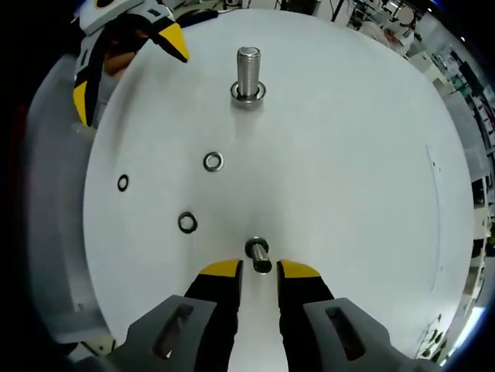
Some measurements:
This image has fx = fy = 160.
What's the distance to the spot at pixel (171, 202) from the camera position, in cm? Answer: It's roughly 13.9 cm from the lens.
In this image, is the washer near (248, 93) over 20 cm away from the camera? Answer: Nope.
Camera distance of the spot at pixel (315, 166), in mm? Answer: About 150 mm.
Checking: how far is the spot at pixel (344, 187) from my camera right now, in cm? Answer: The depth is 14.7 cm.
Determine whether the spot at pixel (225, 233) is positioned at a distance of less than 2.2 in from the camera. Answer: Nope.
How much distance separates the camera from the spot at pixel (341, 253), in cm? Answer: The depth is 13.5 cm.
